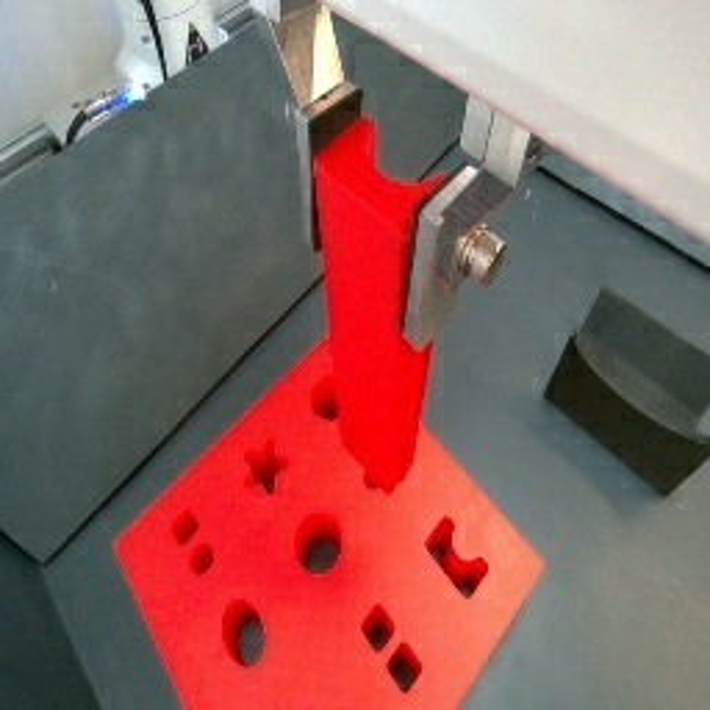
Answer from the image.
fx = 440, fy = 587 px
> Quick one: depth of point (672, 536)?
That's 359mm.
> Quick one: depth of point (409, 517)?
That's 327mm.
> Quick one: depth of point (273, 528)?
That's 328mm.
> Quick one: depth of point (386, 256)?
That's 121mm.
